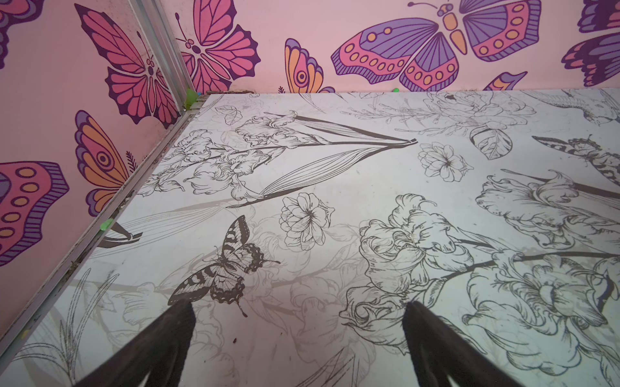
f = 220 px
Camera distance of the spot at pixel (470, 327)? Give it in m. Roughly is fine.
Close to 0.15 m.

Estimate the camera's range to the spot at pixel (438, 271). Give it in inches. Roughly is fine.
7 in or so.

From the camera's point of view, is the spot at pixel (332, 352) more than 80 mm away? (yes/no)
Yes

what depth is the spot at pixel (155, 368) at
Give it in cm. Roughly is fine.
8 cm or so.

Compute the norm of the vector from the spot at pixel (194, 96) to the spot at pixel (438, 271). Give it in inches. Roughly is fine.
19 in or so.

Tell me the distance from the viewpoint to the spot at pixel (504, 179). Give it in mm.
The spot at pixel (504, 179) sits about 233 mm away.

